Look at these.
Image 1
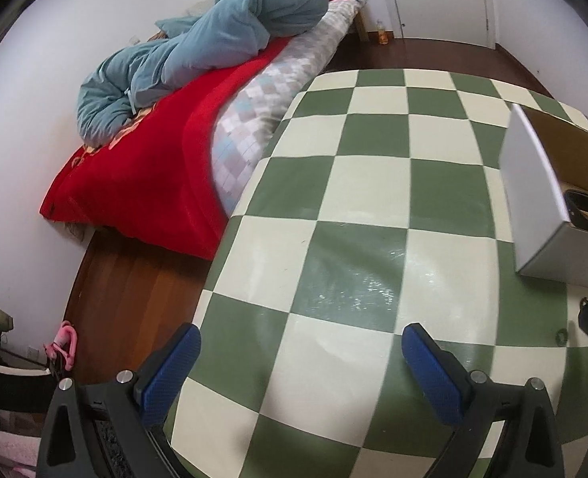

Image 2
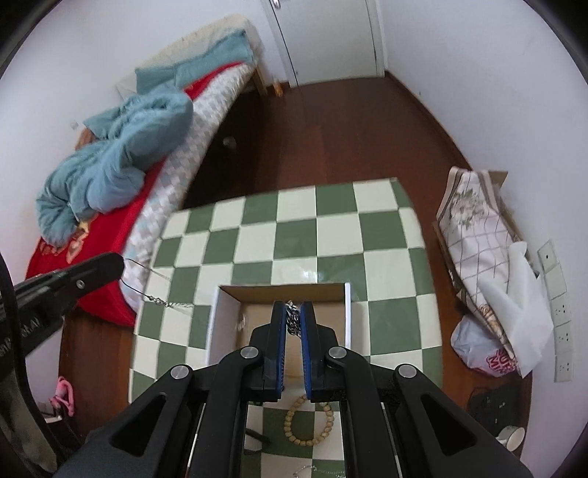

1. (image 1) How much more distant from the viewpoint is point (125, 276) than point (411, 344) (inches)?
35.1
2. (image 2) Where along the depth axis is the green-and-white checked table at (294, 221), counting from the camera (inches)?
16.3
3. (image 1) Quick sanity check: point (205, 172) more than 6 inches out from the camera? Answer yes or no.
yes
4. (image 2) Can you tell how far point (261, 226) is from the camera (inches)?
16.9
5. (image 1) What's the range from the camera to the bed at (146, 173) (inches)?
15.2
